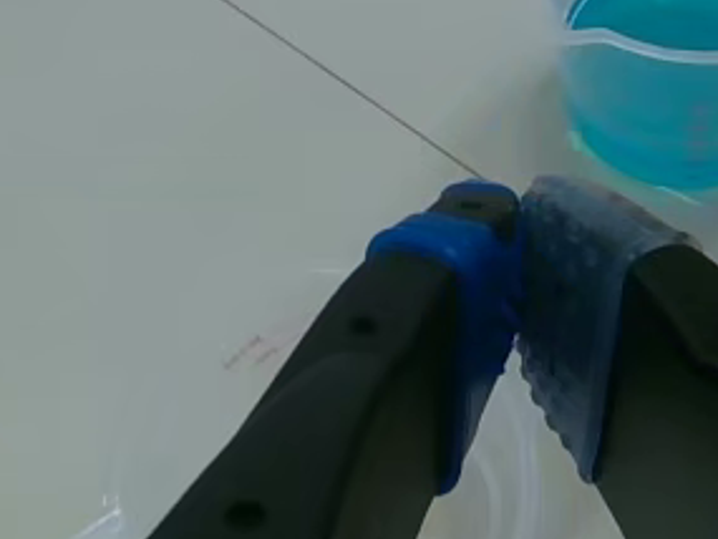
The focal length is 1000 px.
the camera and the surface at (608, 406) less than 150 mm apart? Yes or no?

Yes.

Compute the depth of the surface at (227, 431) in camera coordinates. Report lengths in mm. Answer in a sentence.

From the lens, the surface at (227, 431) is about 312 mm away.

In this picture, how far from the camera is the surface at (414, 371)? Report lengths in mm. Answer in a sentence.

The distance from the camera to the surface at (414, 371) is 94 mm.

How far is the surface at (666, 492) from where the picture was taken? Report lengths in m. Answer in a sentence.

From where the picture was taken, the surface at (666, 492) is about 0.097 m away.

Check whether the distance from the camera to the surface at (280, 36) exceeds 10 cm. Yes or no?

Yes.

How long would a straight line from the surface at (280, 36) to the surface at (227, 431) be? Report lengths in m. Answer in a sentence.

The 3D distance between the surface at (280, 36) and the surface at (227, 431) comes to 0.146 m.

